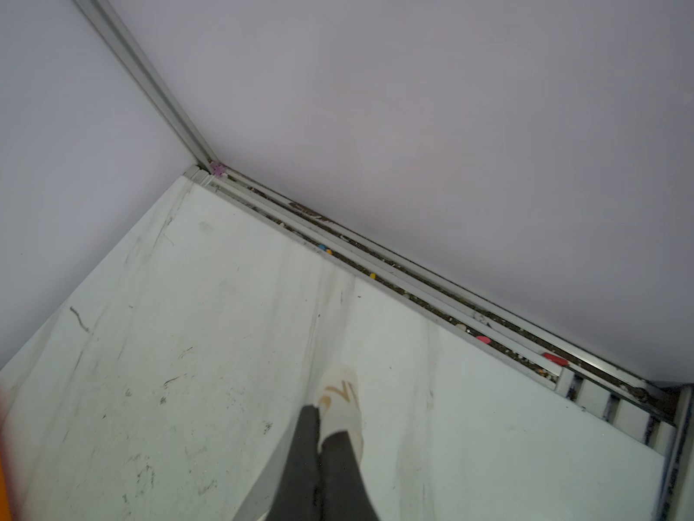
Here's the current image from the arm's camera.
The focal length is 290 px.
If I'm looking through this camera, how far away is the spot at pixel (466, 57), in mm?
178 millimetres
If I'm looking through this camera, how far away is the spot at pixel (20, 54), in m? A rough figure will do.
0.31 metres
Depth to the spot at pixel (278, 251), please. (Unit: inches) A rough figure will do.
16 inches
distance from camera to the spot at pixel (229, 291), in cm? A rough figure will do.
40 centimetres
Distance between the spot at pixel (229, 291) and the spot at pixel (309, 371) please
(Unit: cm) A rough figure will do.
16 centimetres
